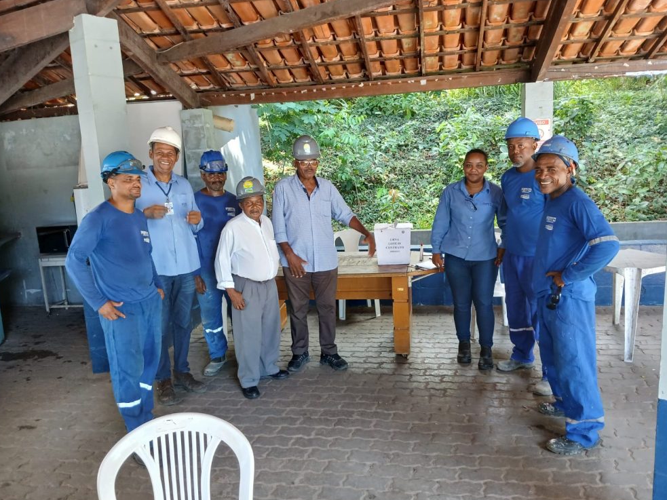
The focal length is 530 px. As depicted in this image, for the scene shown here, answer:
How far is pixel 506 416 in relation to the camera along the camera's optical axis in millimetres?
3844

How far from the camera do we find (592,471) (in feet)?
10.2

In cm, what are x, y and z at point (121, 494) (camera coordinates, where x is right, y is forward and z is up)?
(-127, 313, -146)

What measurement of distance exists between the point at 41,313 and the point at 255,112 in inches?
172

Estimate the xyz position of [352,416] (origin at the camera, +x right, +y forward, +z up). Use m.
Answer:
(0.14, 3.97, -1.26)

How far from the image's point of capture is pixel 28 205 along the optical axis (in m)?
7.74

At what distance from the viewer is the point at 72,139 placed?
7.44m

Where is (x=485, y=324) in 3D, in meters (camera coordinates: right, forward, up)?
(1.36, 4.70, -0.67)

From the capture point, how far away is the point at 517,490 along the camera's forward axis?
117 inches

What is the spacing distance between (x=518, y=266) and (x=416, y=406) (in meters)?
1.41

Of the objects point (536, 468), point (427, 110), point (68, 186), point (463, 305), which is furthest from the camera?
point (427, 110)

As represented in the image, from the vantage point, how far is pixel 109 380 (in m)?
4.90

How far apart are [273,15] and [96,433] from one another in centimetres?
399

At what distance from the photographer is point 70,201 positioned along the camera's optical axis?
762cm

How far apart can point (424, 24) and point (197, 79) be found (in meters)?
2.74

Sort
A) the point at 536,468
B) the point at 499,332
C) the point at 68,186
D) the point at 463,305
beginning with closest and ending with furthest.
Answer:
the point at 536,468, the point at 463,305, the point at 499,332, the point at 68,186

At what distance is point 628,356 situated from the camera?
4.72 meters

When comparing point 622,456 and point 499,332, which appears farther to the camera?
point 499,332

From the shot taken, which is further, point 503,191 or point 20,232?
point 20,232

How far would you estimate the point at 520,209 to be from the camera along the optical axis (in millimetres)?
4218

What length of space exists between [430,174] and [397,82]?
6.40 metres

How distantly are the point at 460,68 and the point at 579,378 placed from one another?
13.0 ft

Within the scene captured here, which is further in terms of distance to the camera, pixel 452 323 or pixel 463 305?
pixel 452 323
